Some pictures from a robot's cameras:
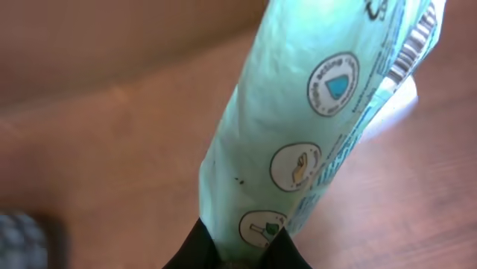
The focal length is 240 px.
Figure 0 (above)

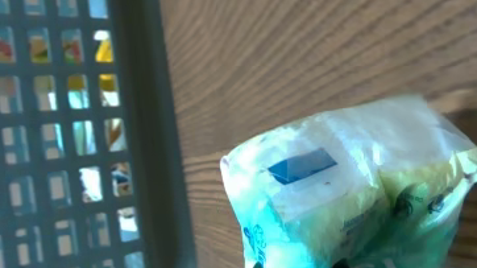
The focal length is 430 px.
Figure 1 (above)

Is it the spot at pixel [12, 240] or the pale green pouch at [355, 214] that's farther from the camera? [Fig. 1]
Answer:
spot at pixel [12, 240]
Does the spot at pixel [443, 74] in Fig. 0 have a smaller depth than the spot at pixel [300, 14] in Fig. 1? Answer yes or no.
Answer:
No
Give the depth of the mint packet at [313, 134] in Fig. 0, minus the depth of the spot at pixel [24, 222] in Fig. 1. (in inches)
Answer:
-10.6
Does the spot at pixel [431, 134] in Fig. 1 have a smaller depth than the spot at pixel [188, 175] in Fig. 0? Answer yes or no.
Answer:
Yes
